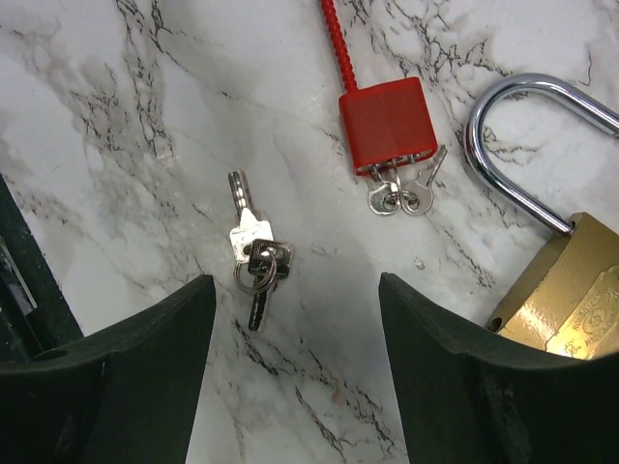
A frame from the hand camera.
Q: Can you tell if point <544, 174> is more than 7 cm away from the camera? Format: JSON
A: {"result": true}
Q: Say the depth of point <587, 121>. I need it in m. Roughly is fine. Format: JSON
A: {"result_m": 0.16}
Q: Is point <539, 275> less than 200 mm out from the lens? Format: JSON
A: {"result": true}
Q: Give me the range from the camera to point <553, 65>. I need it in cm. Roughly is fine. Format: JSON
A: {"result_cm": 16}
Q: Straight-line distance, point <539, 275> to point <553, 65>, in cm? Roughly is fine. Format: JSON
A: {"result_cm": 9}
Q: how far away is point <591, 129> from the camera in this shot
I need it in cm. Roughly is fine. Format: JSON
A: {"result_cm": 16}
